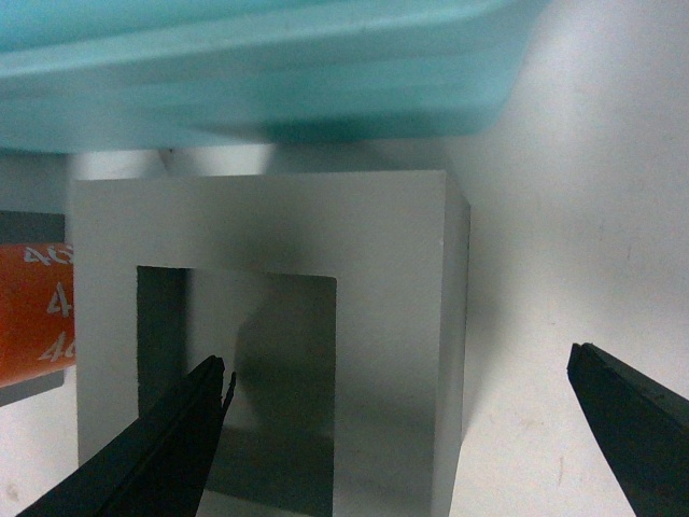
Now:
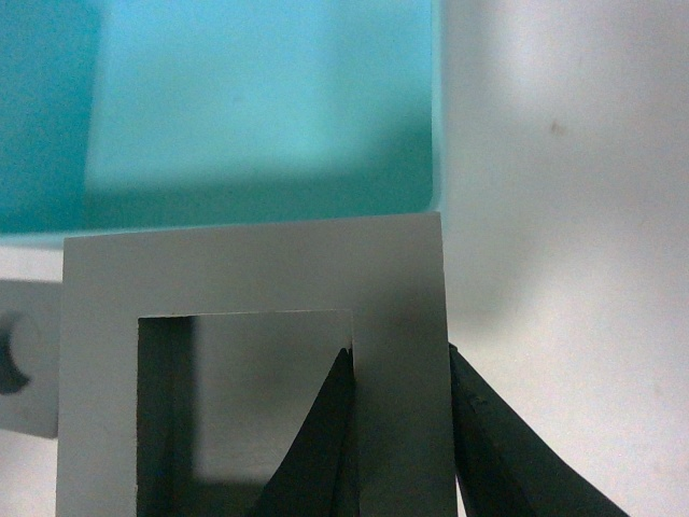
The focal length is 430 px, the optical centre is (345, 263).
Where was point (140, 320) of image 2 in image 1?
on the gripper
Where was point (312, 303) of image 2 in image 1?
moved
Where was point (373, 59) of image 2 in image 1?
out of view
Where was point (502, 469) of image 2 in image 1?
on the gripper
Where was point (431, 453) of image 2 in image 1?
moved
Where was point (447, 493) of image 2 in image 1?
on the gripper
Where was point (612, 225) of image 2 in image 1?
out of view
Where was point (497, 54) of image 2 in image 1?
out of view
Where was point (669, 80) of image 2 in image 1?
out of view
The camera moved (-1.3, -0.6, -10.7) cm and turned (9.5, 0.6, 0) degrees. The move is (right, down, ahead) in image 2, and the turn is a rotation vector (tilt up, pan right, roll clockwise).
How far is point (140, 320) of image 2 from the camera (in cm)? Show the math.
Same point in image 1: it moves with the camera, so can't triangulate
Estimated depth ≈ 9.5 cm
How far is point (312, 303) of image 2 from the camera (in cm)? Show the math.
Same point in image 1: it moved, so can't triangulate
Estimated depth ≈ 9.0 cm
